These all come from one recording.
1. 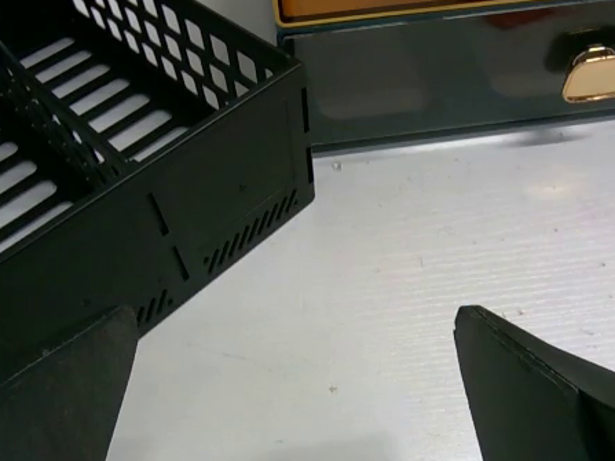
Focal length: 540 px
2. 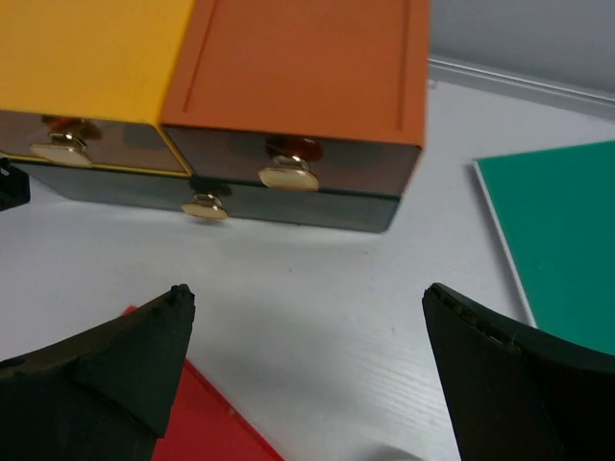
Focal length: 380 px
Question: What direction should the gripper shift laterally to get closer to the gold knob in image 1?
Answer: Right

